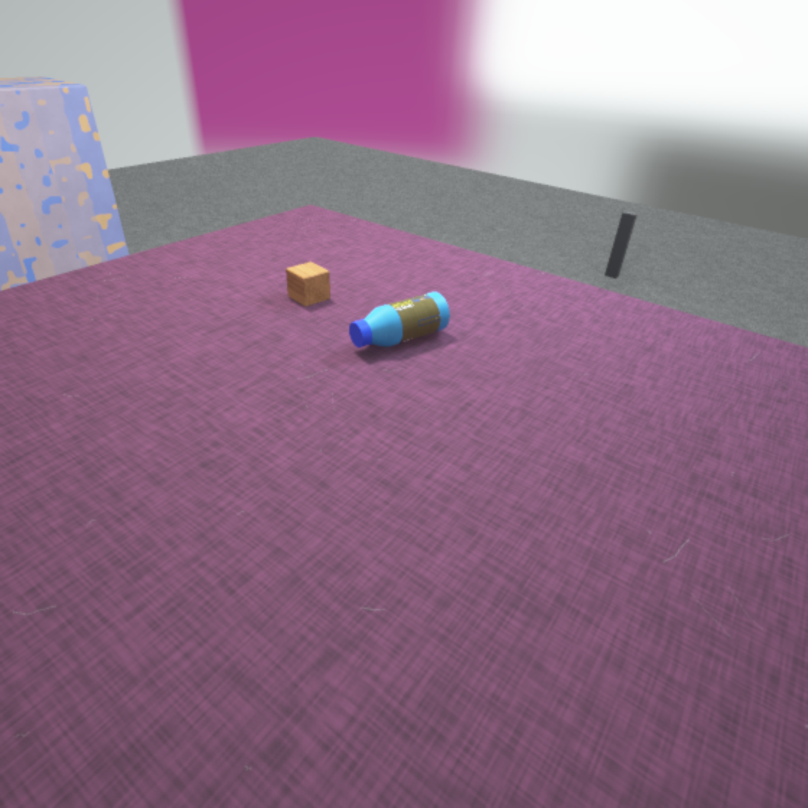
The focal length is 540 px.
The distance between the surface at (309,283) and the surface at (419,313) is 16.9 cm.
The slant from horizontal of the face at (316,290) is 90°.
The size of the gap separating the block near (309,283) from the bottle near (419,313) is 11.6 cm.
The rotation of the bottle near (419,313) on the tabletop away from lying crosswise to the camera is 37°.
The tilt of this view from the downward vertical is 54°.
